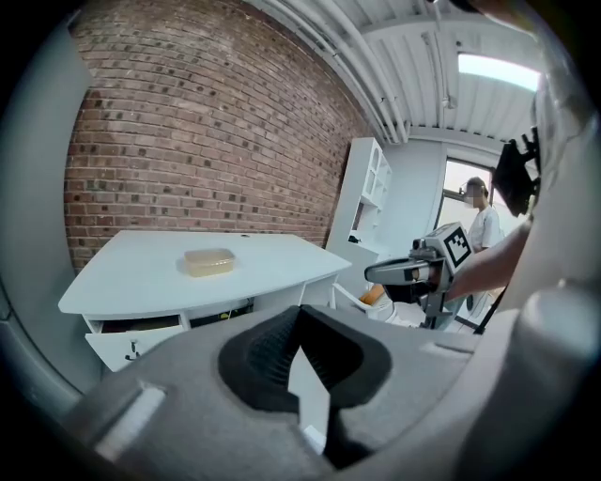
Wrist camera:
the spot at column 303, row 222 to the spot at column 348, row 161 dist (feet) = 2.9
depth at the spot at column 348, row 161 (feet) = 4.7
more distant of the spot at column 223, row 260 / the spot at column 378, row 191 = spot at column 378, row 191
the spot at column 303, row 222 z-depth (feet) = 4.5
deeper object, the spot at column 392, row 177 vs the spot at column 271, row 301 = spot at column 392, row 177
